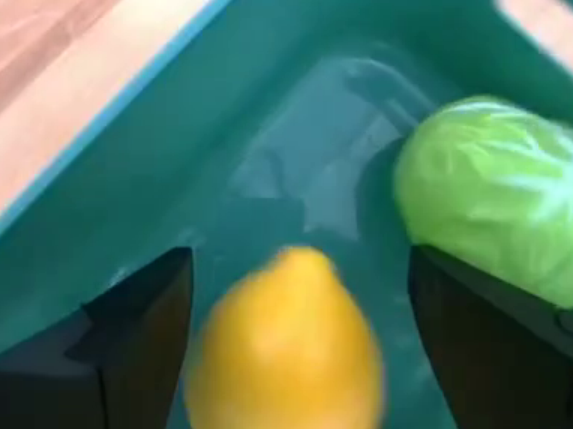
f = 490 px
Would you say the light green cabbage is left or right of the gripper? right
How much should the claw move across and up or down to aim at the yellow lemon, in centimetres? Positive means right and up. (-0.4, -1.3)
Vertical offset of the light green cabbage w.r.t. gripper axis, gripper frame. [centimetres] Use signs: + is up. 1.7
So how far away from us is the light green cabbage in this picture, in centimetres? 10.5
